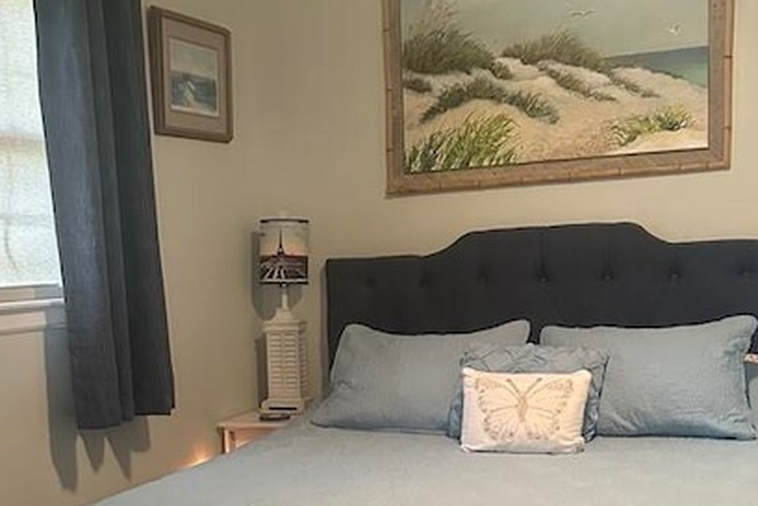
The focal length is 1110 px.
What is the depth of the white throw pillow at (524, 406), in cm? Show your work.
Opposite edges: (461, 411), (586, 412)
Physical size ≈ 33.5 cm
Apparent size = √((586 − 461)² + (412 − 411)²) = 125 px
Depth = focal length × physical size ÷ apparent size = 1110 × 33.5 ÷ 125 = 297.5 cm
